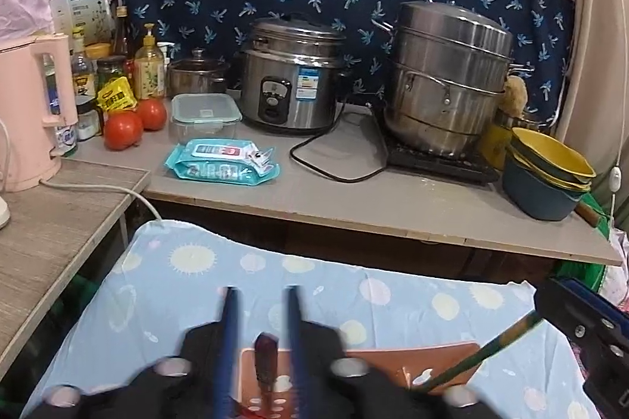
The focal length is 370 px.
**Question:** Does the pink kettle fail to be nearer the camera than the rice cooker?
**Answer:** No

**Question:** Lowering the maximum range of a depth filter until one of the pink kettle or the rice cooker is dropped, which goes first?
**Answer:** The rice cooker

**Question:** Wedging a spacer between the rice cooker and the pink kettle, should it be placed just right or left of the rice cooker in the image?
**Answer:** Left

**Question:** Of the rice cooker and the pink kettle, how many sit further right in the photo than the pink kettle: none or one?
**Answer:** One

